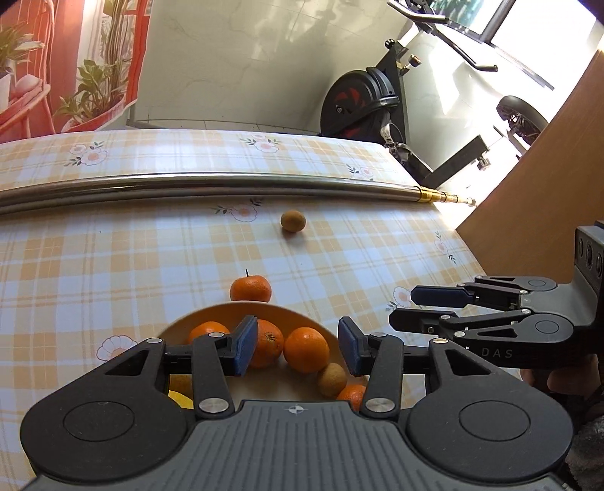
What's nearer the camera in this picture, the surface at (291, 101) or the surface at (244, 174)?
It looks like the surface at (244, 174) is nearer.
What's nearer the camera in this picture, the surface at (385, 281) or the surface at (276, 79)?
It looks like the surface at (385, 281) is nearer.
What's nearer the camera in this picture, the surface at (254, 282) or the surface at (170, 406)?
It looks like the surface at (170, 406) is nearer.
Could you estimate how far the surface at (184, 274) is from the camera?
Close to 25.0 cm.
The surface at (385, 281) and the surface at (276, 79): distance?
Close to 133.4 cm.
